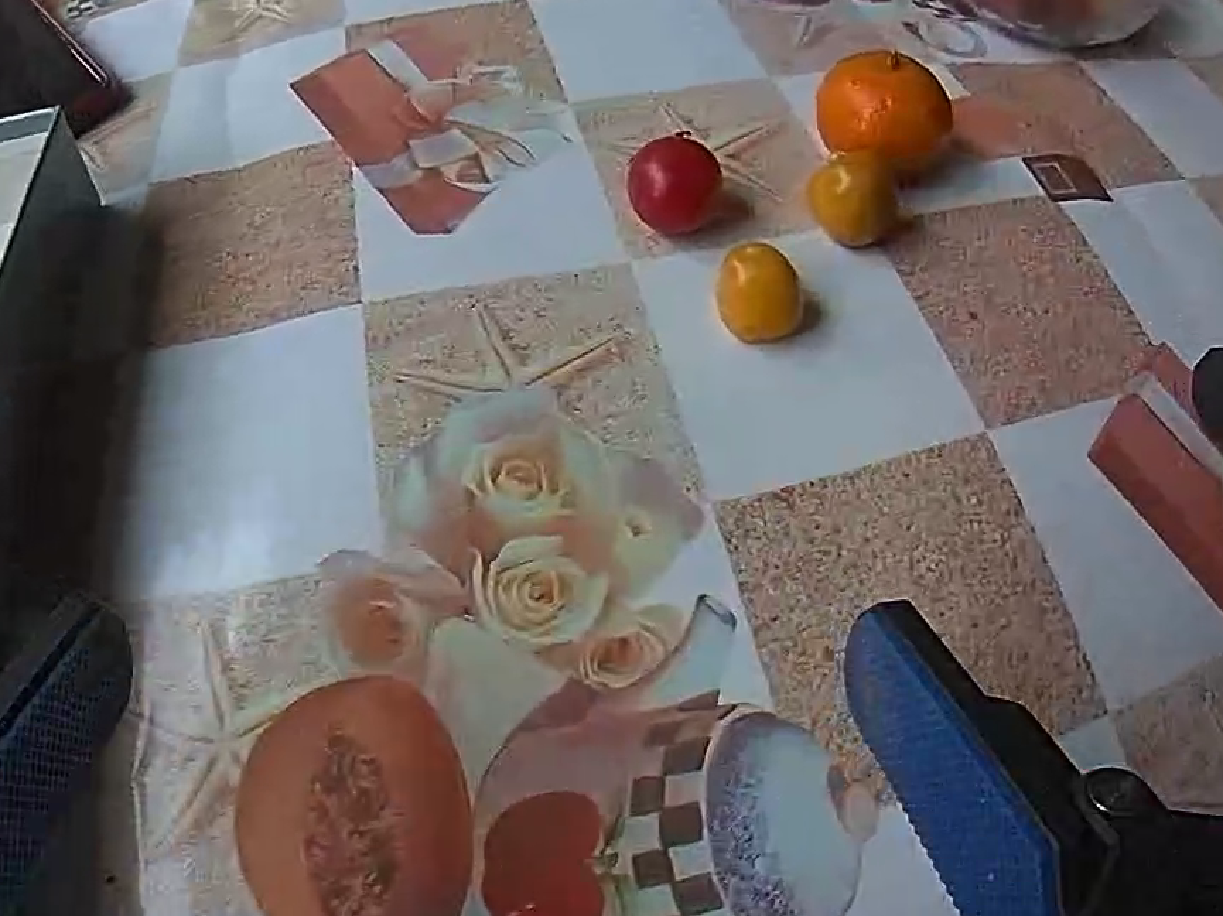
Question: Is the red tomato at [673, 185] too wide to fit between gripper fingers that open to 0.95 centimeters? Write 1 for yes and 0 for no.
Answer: 1

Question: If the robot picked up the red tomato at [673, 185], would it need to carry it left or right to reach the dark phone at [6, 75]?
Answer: left

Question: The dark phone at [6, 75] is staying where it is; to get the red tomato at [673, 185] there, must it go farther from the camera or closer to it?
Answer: farther

